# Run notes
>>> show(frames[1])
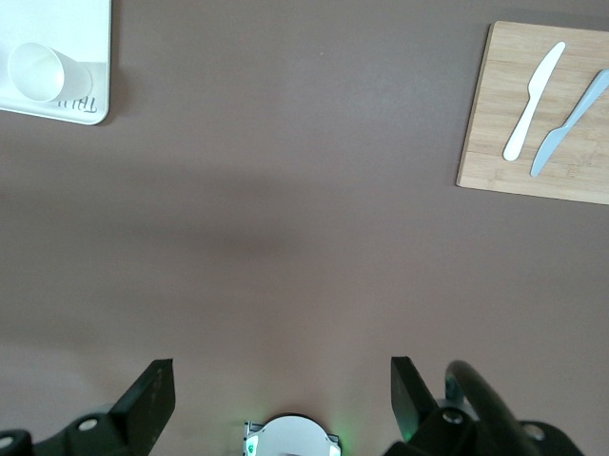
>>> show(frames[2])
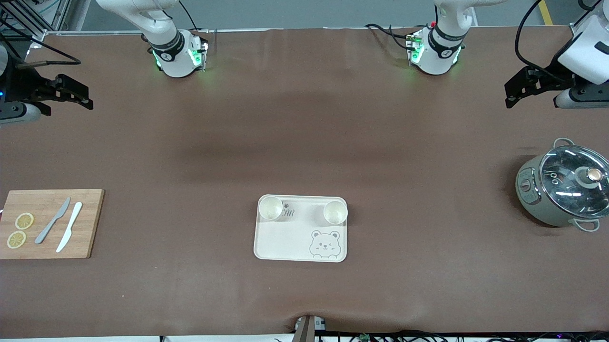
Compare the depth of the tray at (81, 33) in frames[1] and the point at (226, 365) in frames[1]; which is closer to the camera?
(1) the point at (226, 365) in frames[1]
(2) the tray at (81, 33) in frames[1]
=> 2
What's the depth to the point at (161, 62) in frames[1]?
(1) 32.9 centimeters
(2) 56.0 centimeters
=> 2
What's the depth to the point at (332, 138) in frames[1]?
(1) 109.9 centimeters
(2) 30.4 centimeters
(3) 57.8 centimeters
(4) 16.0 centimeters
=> 3
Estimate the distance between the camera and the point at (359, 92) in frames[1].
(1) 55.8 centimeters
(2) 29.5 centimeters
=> 1
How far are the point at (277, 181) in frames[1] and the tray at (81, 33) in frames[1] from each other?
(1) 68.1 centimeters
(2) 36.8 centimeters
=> 2
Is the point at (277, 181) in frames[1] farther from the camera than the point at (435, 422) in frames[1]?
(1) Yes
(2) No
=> 1
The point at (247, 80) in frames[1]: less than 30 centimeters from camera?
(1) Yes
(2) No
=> 2
